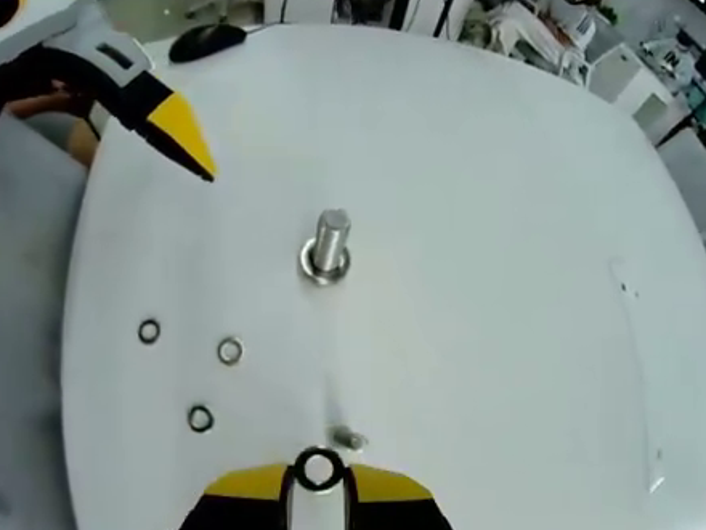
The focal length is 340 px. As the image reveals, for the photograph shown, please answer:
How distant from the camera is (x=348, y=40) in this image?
433mm

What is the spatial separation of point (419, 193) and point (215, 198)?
181mm

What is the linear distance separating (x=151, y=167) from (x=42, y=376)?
0.699 feet

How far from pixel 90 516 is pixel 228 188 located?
29.1cm

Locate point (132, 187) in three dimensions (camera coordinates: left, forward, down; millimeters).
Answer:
(199, 263, -80)

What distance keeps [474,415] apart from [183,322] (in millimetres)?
226

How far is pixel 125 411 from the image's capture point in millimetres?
181

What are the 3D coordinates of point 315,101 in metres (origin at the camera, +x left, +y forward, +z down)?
(0.036, 0.347, -0.182)

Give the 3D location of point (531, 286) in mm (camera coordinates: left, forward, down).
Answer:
(-169, 290, 14)

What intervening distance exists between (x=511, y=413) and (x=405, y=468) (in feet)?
0.325

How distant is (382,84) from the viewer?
38.5 cm

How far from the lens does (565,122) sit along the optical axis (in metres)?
0.466

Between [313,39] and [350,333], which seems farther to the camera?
[313,39]

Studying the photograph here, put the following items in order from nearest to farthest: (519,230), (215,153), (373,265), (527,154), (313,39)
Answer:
(373,265) < (215,153) < (519,230) < (527,154) < (313,39)

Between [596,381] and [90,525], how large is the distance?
0.460 metres

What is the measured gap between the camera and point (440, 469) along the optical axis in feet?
0.673

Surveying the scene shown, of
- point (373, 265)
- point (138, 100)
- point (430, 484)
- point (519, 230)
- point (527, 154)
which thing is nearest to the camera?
point (138, 100)

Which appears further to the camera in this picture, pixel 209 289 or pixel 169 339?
pixel 209 289

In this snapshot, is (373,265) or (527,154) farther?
(527,154)

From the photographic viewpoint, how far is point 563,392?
0.250 m

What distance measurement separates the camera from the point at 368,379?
0.739ft

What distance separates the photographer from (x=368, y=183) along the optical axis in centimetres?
30.2

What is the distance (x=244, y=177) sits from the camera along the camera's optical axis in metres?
0.283
